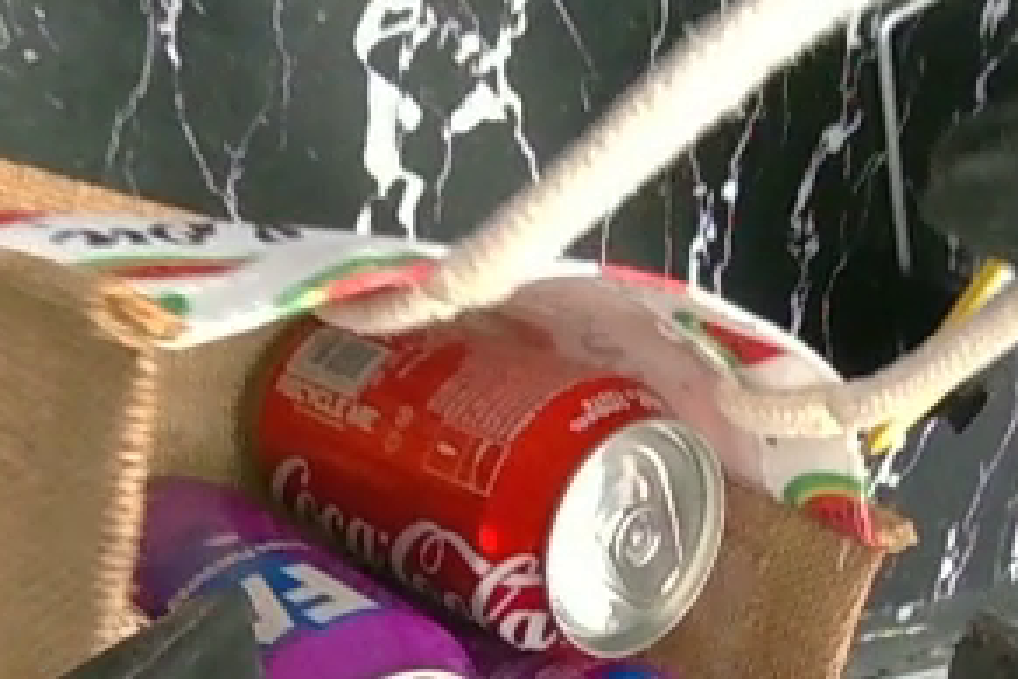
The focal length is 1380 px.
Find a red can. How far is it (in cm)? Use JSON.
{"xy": [522, 484], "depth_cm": 28.5}
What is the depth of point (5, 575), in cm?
18.3
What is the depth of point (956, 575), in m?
0.657
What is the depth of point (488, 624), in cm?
29.3
